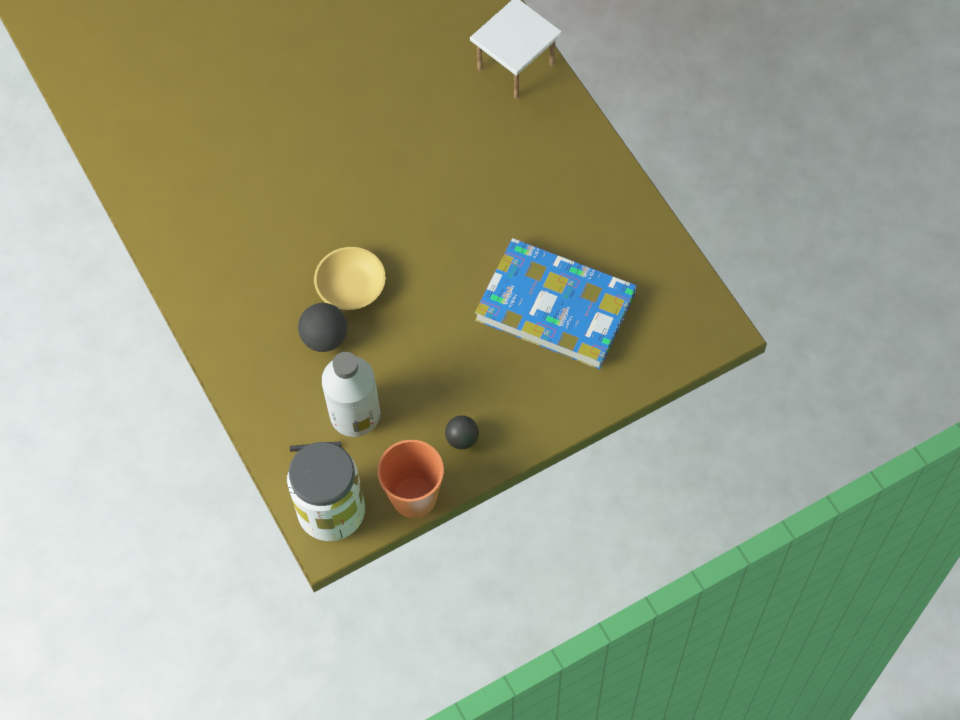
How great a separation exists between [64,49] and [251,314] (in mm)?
513

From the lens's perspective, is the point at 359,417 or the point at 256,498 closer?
the point at 359,417

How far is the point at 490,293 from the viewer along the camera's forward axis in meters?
2.312

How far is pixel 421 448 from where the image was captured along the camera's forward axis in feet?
7.089

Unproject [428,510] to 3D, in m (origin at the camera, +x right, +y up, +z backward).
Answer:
(-0.063, -0.185, -2.194)

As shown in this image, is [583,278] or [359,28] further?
[359,28]

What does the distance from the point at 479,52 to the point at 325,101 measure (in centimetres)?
22.4

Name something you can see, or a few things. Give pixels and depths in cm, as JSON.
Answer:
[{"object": "ball", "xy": [461, 432], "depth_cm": 220.8}]

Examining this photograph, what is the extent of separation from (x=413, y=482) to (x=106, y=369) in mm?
1150

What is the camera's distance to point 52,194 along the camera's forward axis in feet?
11.023

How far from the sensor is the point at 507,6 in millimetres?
2444

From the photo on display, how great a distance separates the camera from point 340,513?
6.940 ft

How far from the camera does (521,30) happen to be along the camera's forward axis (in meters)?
2.427

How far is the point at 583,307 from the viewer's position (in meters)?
2.301

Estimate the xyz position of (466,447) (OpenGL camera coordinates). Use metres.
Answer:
(-0.017, -0.109, -2.220)

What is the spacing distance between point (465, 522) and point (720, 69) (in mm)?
1052

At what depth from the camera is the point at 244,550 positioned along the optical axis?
3.045 m

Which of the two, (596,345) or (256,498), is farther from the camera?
(256,498)
